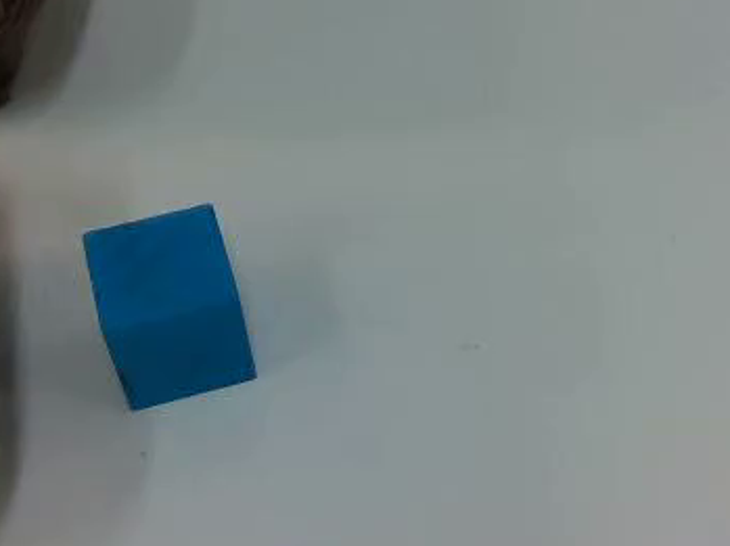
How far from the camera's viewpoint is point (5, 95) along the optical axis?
0.591m

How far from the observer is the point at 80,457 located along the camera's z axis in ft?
1.523

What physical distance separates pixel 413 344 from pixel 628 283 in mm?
90

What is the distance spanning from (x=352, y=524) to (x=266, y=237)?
0.142 m

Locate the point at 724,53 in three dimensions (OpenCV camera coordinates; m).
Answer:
(0.167, -0.102, 0.590)

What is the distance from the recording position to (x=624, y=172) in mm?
543

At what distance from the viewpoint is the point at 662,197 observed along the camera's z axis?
532 millimetres

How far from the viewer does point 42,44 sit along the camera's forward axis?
624 millimetres

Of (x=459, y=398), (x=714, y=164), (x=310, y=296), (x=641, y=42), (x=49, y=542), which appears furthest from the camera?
(x=641, y=42)

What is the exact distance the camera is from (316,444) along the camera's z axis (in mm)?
461

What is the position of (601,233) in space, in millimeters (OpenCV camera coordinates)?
(97, -16, 520)

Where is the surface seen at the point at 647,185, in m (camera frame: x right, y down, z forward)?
(0.120, -0.037, 0.538)

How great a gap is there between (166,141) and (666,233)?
0.731 feet

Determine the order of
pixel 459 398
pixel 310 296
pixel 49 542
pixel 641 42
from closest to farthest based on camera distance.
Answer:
pixel 49 542
pixel 459 398
pixel 310 296
pixel 641 42

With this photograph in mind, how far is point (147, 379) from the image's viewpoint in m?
0.464

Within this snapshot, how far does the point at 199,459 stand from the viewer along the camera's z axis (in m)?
0.460

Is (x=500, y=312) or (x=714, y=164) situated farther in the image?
(x=714, y=164)

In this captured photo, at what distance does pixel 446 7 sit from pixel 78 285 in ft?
0.761

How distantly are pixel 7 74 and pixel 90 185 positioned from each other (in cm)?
6.7

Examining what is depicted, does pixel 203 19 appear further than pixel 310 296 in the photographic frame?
Yes

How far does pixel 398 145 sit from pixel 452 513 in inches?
7.39

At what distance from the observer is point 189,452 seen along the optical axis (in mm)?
462

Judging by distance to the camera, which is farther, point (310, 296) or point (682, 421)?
point (310, 296)
